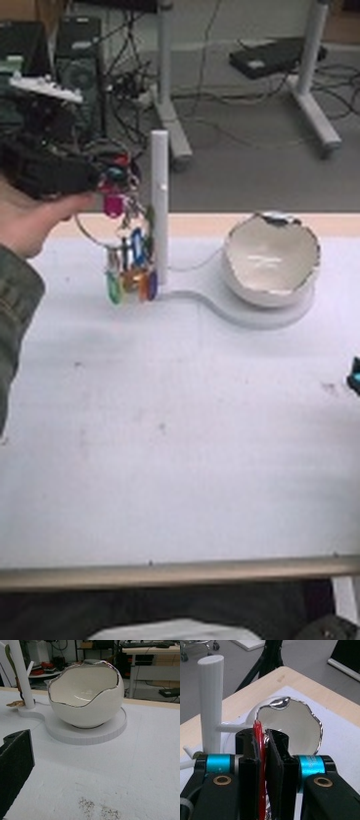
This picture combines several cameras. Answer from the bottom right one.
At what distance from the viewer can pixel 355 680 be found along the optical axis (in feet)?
6.574

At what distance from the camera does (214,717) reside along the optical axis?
0.188 m

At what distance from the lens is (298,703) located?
0.393m

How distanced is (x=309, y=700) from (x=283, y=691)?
73mm

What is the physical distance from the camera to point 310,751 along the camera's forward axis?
0.384m

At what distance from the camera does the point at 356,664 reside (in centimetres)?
198.6

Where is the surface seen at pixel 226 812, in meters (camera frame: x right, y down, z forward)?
(-0.011, 0.022, 0.054)

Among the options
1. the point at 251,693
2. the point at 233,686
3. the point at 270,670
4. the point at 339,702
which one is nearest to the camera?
the point at 251,693

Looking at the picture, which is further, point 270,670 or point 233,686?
point 233,686

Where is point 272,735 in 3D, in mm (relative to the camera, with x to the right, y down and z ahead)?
(1, 3, 103)

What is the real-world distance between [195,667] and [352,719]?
4.670ft

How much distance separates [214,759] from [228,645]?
2120 mm

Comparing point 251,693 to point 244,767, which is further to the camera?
point 251,693

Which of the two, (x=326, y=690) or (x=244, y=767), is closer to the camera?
(x=244, y=767)

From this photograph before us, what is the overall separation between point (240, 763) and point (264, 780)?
2.2cm

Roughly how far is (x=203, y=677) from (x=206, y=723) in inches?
1.98

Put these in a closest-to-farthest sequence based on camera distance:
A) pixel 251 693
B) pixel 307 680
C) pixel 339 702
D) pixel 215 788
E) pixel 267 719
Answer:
pixel 215 788 < pixel 267 719 < pixel 251 693 < pixel 339 702 < pixel 307 680

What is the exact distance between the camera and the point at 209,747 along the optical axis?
0.215 metres

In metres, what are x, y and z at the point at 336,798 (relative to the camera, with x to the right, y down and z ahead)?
(0.019, 0.020, 0.065)

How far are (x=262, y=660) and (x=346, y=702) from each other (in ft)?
2.899

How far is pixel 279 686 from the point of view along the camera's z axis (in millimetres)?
632

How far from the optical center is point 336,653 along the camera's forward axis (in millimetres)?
2052

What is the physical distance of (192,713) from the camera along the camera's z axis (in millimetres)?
1313
